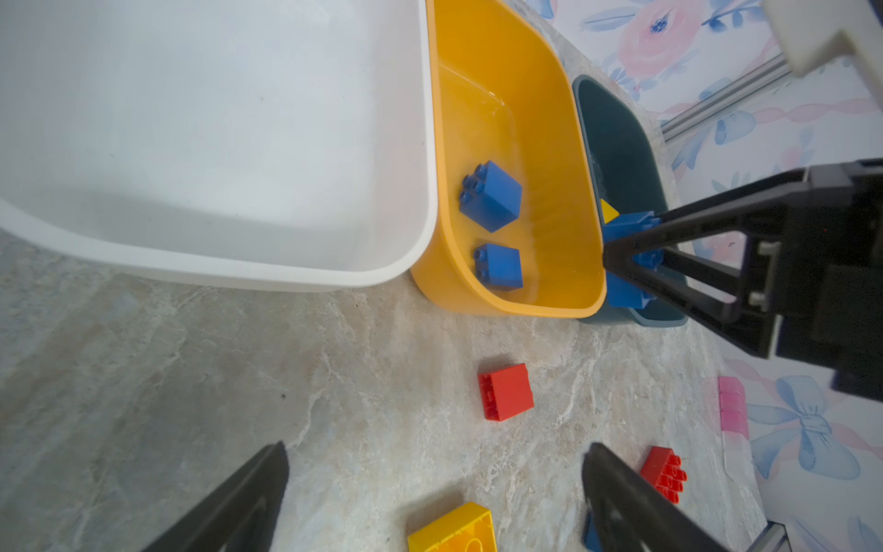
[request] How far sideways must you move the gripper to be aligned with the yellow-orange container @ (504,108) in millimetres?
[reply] 78 millimeters right
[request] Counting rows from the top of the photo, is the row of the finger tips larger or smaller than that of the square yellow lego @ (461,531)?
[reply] smaller
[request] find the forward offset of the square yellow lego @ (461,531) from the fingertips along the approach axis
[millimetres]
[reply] about 36 millimeters
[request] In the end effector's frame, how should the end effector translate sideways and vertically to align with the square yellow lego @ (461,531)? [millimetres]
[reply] 16 millimeters right; 108 millimeters down
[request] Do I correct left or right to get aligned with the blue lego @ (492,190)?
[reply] right
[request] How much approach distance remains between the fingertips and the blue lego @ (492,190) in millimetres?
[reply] about 183 millimeters
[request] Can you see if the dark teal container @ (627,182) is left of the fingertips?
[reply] nope
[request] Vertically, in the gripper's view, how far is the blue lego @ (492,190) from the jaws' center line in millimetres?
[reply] 40 millimeters up
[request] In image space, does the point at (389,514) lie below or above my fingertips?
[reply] below
